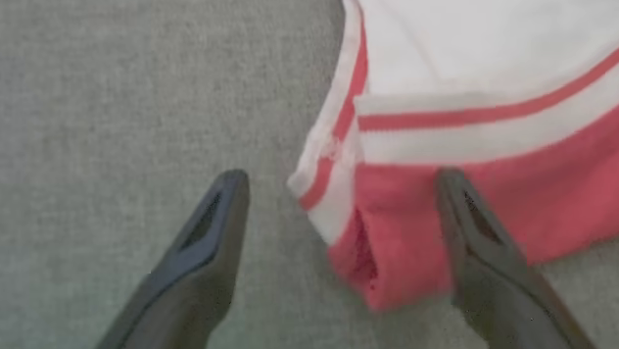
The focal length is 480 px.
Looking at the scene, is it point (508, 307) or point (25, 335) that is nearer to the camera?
point (508, 307)

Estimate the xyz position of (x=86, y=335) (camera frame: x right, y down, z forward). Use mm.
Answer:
(-47, 34, 104)

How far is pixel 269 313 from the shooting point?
10.9 cm

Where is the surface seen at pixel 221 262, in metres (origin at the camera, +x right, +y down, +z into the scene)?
(-0.015, 0.015, 0.082)

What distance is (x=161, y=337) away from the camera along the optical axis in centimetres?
6.8

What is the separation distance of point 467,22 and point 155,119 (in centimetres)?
9.3

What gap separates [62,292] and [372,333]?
0.07 metres

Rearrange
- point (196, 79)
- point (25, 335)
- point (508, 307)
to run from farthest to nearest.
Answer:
point (196, 79) > point (25, 335) > point (508, 307)

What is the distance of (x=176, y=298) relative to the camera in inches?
2.90

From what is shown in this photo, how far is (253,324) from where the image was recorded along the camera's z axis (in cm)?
10.8

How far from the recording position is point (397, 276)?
10.5 centimetres

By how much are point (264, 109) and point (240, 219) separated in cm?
4.2

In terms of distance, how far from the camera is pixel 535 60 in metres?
0.13

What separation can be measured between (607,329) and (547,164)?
0.04 m

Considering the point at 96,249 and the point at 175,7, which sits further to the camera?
the point at 175,7

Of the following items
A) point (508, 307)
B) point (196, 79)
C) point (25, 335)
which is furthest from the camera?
point (196, 79)

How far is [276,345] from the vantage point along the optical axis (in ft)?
0.35

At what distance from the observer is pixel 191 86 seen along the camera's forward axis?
128mm

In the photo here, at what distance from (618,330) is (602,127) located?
0.175 ft

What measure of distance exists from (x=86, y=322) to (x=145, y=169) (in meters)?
0.04

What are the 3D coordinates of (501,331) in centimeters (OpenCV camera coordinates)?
(3.1, 2.5, 7.6)

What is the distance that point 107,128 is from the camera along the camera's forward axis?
12.1 cm

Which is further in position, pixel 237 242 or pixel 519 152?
pixel 519 152
